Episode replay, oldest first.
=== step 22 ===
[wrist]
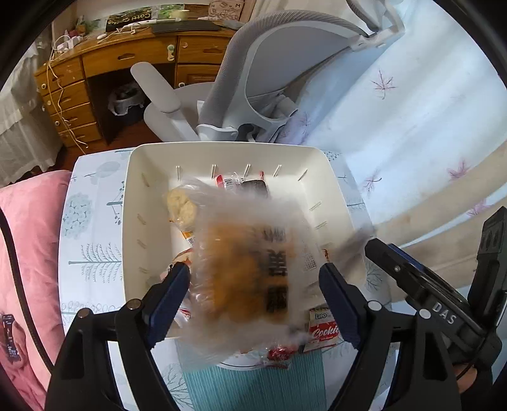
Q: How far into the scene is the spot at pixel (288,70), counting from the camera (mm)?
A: The depth is 407 millimetres.
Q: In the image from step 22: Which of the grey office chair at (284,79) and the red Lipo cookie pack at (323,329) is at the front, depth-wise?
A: The red Lipo cookie pack, I think.
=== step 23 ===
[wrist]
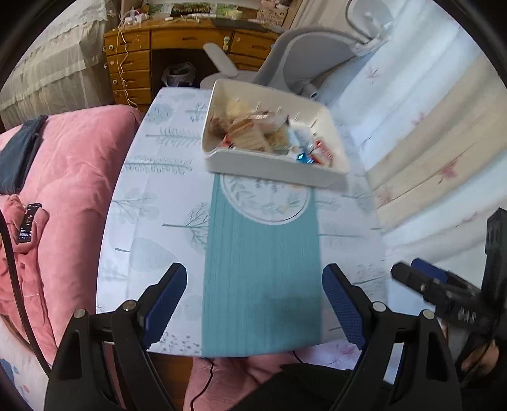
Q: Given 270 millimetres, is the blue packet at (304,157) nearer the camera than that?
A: no
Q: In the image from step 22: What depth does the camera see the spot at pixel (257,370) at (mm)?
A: 226 millimetres from the camera.
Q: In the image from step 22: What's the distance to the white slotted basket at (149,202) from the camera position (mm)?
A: 279 millimetres or so.
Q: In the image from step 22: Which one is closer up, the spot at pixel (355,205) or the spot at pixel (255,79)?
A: The spot at pixel (255,79), by the look of it.
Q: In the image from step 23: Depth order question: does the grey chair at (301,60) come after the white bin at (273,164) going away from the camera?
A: yes
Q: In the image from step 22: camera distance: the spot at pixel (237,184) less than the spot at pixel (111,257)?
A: no
